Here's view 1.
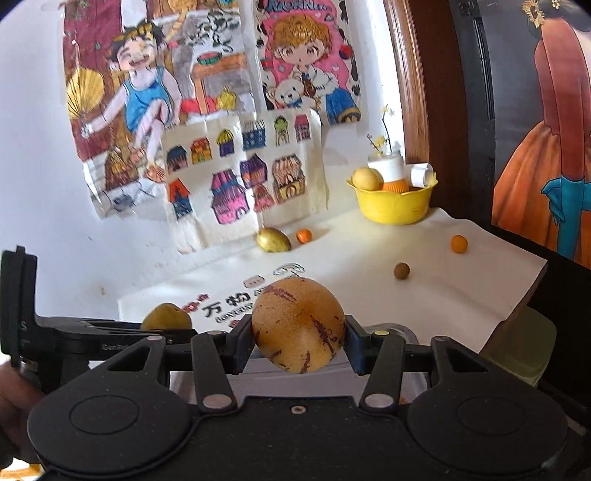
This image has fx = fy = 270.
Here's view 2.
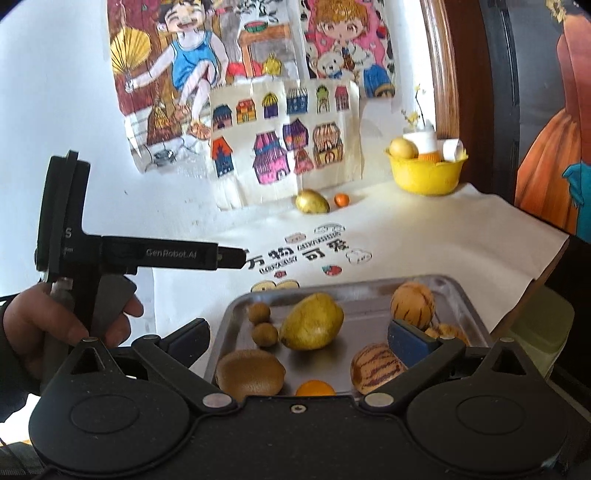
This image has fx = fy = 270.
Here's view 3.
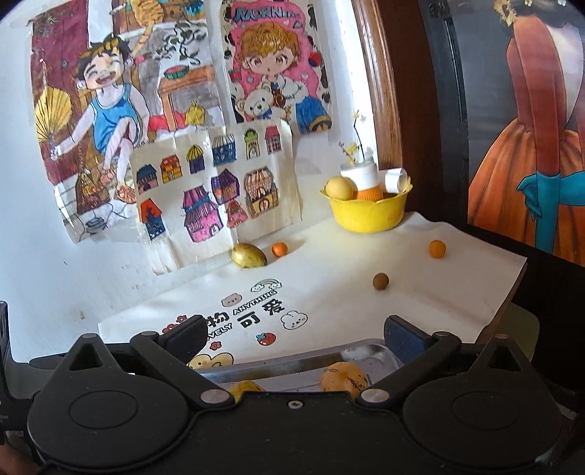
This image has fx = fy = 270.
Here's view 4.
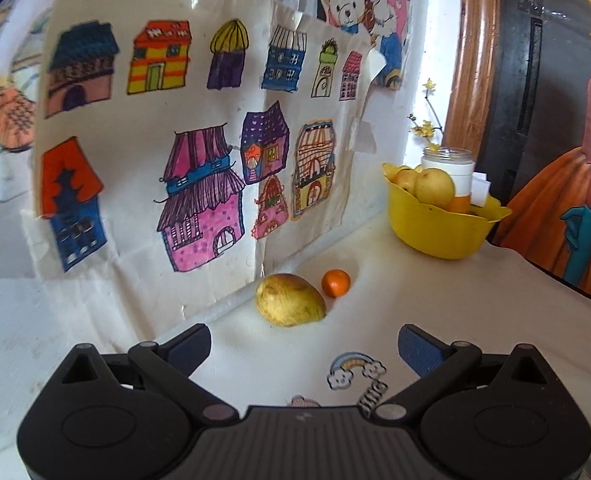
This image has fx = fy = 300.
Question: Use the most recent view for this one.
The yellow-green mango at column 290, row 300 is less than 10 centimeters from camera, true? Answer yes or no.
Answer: no

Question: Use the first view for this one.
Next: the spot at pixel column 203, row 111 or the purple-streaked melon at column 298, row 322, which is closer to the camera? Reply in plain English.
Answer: The purple-streaked melon at column 298, row 322 is the nearer one.

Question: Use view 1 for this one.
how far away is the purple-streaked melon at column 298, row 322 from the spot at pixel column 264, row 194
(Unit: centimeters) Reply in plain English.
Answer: Straight line: 49.7 centimeters.

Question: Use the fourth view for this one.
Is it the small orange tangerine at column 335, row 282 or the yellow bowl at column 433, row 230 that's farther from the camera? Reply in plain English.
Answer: The yellow bowl, by depth.

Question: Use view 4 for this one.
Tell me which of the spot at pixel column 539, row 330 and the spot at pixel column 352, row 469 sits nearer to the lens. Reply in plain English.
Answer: The nearer one is the spot at pixel column 352, row 469.

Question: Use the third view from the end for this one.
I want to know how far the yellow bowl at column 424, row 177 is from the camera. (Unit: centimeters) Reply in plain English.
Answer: I'd say 54.3 centimeters.

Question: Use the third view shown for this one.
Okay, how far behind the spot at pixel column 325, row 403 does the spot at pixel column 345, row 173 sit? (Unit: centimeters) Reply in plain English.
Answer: Around 50.6 centimeters deeper.

